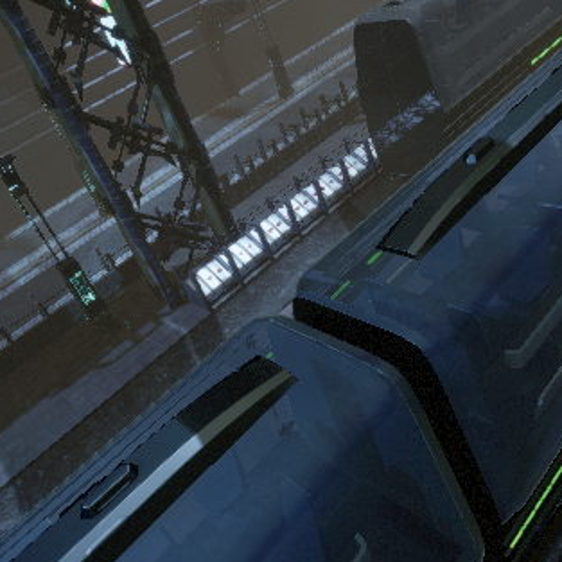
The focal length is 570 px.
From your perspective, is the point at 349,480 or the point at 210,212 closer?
the point at 349,480

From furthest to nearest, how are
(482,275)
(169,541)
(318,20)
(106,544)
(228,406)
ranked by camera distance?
(318,20), (482,275), (169,541), (228,406), (106,544)

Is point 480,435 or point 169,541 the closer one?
point 169,541

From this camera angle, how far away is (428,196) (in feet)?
22.0

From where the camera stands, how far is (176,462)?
4.75m

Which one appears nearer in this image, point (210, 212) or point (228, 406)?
point (228, 406)

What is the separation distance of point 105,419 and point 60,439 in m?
1.08

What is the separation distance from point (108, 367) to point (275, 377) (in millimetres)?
10703

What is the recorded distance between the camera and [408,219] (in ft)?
21.5

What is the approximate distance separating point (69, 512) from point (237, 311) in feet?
36.7

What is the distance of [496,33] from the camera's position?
67.2ft

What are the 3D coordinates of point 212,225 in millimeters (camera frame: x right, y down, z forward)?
(-2085, -1723, 17285)

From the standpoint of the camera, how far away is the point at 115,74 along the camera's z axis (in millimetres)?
26683

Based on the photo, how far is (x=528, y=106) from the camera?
7561 millimetres

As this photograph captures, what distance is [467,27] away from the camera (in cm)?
1591

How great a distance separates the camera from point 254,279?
1612 centimetres

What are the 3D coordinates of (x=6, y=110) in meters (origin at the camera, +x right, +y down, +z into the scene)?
(-11.77, -7.34, 23.98)

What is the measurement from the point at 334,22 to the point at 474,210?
3072 cm

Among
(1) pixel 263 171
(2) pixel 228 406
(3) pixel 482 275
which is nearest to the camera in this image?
(2) pixel 228 406

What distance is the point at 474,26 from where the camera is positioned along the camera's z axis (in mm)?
15673

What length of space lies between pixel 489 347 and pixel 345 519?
8.07ft

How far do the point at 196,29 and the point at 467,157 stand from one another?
25613 millimetres

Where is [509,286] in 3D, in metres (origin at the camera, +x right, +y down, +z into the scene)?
(2.88, 0.05, 7.37)
